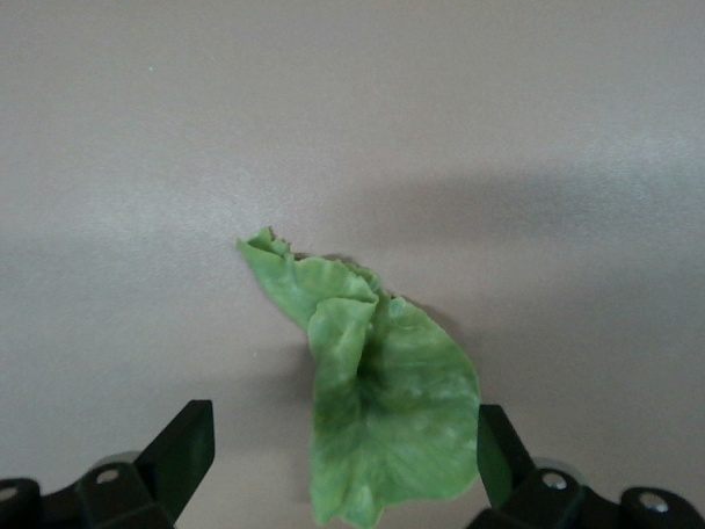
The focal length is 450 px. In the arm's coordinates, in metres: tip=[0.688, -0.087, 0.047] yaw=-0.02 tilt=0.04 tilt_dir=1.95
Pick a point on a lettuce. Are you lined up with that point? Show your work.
Lettuce: at (395, 383)
Where the gripper would land: (352, 392)
Gap right in the image: about 0.020 m
Gap up in the image: about 0.002 m
Image right, in the arm's axes = (cos(yaw), sin(yaw)) = (cos(-0.02), sin(-0.02)) = (1.000, -0.020)
Image up, in the arm's axes = (-sin(yaw), cos(yaw)) = (0.020, 1.000)
Move = gap right * image right + gap up * image up = 0.020 * (1.000, -0.020) + 0.002 * (0.020, 1.000) = (0.020, 0.002) m
New position = tip + move = (0.688, -0.087) + (0.020, 0.002) = (0.708, -0.085) m
Distance to move = sqrt(0.020^2 + 0.002^2) = 0.02010 m
Lined up (within 0.02 m)? 0.02010 >= 0.02, so no
